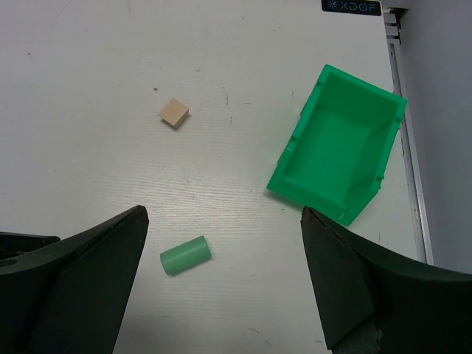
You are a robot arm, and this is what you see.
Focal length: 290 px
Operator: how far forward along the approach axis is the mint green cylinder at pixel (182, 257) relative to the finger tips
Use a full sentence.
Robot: Projected onto the approach axis, the distance from the fingertips to the mint green cylinder at pixel (182, 257) comes to 2.8 inches.
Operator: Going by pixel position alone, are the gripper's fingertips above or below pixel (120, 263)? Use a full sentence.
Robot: The gripper's fingertips appear above pixel (120, 263) in the image.
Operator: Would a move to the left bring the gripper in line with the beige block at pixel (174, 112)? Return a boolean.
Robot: true
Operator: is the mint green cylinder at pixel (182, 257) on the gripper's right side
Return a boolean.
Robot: false
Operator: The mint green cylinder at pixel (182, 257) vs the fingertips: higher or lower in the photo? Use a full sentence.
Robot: In the photo, the mint green cylinder at pixel (182, 257) appears lower than the fingertips.
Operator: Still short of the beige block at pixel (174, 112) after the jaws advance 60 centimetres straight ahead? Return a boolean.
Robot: false
